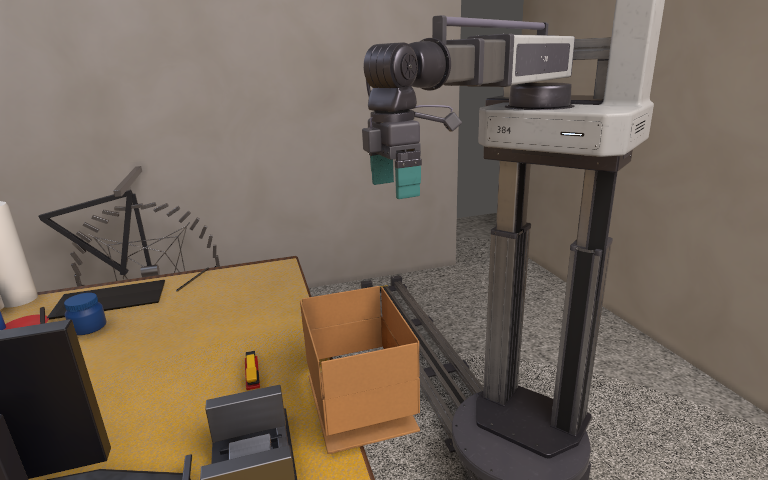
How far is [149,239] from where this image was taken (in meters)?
2.479

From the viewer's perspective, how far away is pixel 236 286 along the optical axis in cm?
154.1

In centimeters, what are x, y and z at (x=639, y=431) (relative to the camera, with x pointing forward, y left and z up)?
(186.0, -99.6, -74.7)

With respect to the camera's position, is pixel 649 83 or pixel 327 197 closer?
pixel 649 83

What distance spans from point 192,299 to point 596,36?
2.392m

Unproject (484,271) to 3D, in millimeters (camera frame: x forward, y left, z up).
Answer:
(3278, -691, -217)

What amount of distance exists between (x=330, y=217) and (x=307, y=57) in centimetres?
94.8

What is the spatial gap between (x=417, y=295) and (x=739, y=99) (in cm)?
185.7

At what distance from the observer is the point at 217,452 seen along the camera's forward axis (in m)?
0.857

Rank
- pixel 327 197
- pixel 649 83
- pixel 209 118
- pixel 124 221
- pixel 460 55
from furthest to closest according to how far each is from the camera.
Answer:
pixel 327 197, pixel 209 118, pixel 124 221, pixel 649 83, pixel 460 55

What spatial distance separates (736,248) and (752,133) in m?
0.462

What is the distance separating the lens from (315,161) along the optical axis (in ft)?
9.401

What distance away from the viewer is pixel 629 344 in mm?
2409

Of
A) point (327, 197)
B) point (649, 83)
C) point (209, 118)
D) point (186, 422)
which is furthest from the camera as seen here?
point (327, 197)

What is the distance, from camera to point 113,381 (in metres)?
1.097

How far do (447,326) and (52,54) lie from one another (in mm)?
2419

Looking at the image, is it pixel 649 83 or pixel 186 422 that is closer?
pixel 186 422

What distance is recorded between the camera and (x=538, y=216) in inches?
129.03

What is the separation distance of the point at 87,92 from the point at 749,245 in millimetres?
3100

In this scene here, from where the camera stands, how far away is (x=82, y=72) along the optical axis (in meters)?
2.379

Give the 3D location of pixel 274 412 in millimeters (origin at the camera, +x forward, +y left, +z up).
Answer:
(860, 197, -311)

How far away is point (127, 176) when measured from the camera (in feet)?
7.745

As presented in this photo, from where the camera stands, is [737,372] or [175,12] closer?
[737,372]
